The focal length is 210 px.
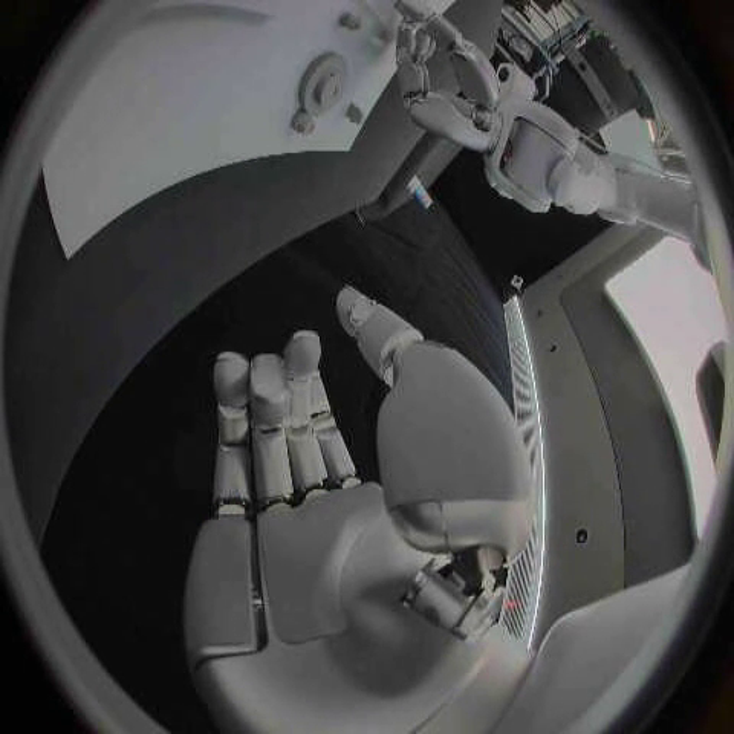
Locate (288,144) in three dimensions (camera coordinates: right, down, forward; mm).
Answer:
(-86, -213, 185)

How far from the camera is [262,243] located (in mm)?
323

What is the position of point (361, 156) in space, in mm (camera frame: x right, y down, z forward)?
(3, -366, 365)

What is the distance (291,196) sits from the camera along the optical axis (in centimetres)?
28.9

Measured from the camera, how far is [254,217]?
24.9cm

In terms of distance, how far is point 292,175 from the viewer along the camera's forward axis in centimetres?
24.6

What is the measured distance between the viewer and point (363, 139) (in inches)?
12.28

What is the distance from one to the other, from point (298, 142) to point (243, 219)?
0.109m

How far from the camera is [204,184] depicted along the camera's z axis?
0.441 ft

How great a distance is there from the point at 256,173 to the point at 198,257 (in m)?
0.109

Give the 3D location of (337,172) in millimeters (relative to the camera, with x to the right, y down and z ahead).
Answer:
(-46, -309, 343)

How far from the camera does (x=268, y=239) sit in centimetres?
33.0

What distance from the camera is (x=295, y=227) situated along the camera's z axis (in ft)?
1.271

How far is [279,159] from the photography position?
0.198m
